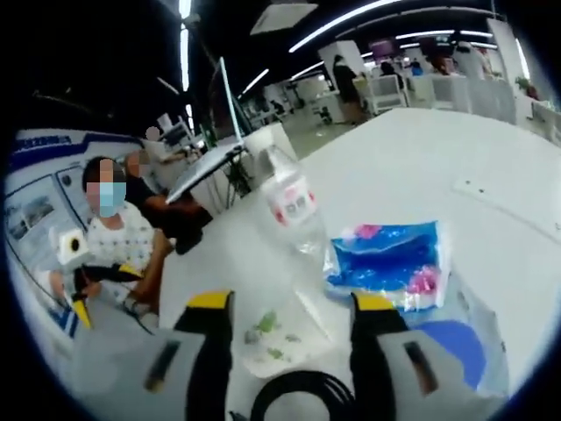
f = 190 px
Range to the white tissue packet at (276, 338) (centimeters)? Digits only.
12.2
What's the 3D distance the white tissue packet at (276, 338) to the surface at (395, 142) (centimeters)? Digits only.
52.3
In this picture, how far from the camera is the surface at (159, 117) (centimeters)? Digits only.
332.0
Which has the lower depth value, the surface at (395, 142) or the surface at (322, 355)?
surface at (322, 355)
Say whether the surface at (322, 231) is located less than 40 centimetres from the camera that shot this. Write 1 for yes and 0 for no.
1
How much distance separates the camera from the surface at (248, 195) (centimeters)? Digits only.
54.1
